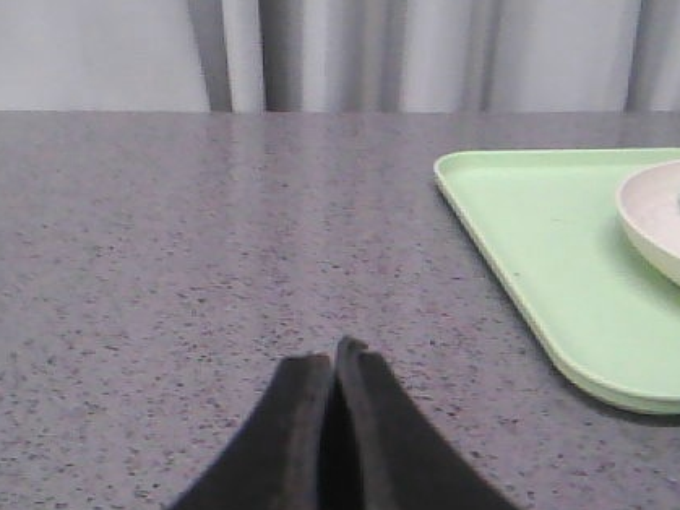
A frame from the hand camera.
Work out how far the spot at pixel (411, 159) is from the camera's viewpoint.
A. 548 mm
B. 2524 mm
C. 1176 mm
A.
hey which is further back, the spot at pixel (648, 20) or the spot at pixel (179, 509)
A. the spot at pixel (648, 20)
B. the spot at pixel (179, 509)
A.
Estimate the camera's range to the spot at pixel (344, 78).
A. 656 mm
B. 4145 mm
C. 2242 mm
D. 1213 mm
A.
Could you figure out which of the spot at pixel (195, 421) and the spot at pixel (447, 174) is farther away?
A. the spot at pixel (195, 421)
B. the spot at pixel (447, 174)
B.
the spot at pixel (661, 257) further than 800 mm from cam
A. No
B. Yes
A.
